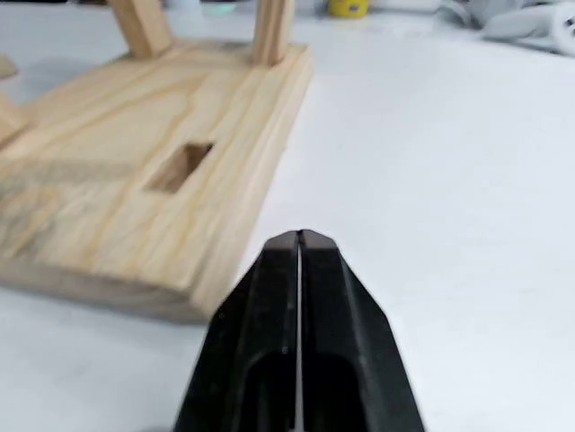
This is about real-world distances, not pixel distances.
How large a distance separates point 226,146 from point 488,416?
131mm

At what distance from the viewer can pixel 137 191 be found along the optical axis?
0.338 ft

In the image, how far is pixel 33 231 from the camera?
0.297ft

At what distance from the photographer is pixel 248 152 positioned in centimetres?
12.0

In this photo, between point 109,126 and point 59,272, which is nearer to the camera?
point 59,272

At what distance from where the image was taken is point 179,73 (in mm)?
186

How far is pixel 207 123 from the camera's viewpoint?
0.14 m

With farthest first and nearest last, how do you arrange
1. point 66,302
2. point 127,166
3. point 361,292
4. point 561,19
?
point 561,19 → point 127,166 → point 66,302 → point 361,292

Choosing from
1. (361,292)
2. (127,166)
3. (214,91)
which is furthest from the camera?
(214,91)

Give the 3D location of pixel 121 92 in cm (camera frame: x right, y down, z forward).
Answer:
(-10.5, -8.5, 16.9)

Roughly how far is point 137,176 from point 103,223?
2.7cm

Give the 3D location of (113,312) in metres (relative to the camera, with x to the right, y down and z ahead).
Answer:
(-0.058, 0.027, 0.089)

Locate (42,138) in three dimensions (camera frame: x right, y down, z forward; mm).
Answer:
(-123, -46, 134)

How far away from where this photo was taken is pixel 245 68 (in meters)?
0.19

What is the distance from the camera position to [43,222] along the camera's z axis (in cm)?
9.2

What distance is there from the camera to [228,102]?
0.506 ft

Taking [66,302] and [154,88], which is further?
[154,88]

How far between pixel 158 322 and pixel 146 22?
0.705 ft

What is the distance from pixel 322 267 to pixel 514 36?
18.85 inches

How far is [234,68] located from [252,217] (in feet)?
0.43

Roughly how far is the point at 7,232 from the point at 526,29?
533mm

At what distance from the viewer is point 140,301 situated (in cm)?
8.4
